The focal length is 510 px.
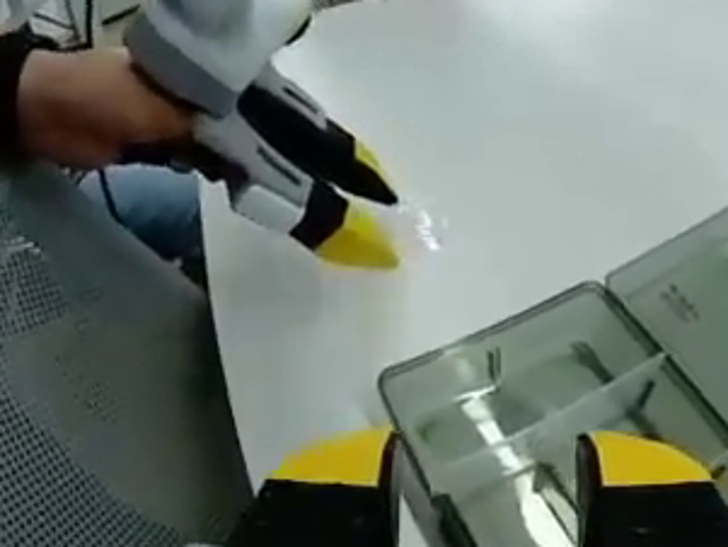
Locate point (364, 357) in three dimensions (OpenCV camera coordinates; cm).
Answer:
(-0.1, 4.7, 28.5)

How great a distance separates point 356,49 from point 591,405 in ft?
1.68

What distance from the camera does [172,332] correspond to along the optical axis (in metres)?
0.31

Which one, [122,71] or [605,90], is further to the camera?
[605,90]

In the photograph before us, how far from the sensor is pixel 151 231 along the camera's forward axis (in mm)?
851

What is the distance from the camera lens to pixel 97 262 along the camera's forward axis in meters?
0.27

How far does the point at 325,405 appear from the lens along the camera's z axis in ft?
0.88

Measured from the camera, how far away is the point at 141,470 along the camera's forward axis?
0.22 meters

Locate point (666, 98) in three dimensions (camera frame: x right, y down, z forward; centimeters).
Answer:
(28.6, -16.5, 40.6)

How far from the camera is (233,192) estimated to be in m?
0.23

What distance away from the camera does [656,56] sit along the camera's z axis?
0.47 meters

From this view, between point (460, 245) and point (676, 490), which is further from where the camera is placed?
point (460, 245)

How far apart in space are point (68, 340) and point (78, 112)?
105 millimetres

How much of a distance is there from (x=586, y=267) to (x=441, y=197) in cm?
11.9

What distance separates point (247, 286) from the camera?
340mm

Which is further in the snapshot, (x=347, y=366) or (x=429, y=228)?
(x=429, y=228)

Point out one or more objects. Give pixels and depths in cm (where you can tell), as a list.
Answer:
- white table (673, 102): 39.9 cm
- thin divider (601, 395): 19.1 cm
- clear box (649, 393)

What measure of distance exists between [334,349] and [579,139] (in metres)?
0.26
